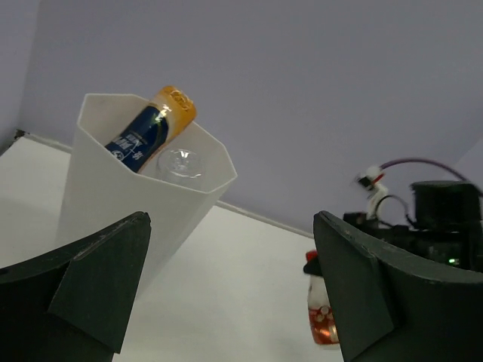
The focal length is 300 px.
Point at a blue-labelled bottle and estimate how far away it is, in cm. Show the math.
Pixel: (168, 113)
Endpoints: (138, 114), (167, 143)
Size in the image = √((167 - 138)² + (143 - 114)²) = 41 px
Actual size ≈ 5.5 cm
Depth = focal length · actual size / size in the image = 300 · 5.5 / 41 = 40.2 cm
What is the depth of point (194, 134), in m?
0.488
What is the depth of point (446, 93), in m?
0.809
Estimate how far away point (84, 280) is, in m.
0.090
